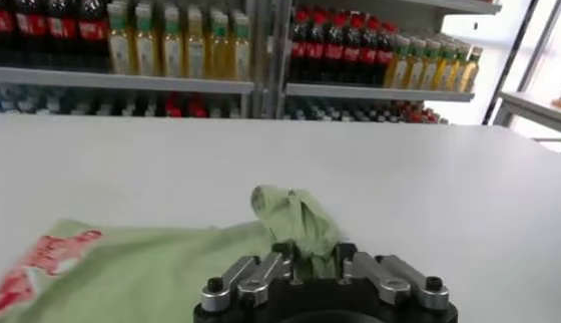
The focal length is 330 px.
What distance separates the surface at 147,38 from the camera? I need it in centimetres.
99.9 centimetres
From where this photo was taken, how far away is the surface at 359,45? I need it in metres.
1.193 metres
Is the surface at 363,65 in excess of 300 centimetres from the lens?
no
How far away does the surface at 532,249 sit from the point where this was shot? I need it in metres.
0.382 metres
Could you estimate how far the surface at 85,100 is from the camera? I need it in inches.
46.7 inches
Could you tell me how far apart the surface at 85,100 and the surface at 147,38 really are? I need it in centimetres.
37.8 centimetres
